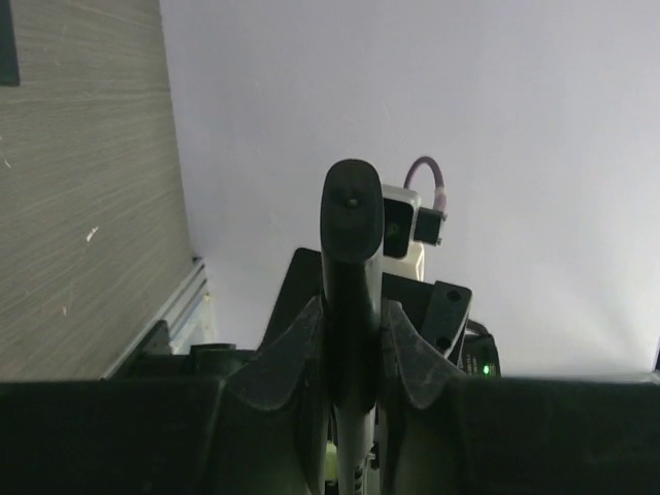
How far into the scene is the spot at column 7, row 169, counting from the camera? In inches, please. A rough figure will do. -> 15 in
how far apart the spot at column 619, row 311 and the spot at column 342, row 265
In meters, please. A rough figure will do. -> 0.98 m
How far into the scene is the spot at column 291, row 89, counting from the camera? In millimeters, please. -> 728 mm
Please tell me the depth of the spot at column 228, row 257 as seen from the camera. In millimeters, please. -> 829 mm
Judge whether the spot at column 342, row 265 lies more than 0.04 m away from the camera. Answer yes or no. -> yes
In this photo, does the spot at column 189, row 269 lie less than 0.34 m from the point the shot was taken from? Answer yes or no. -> no
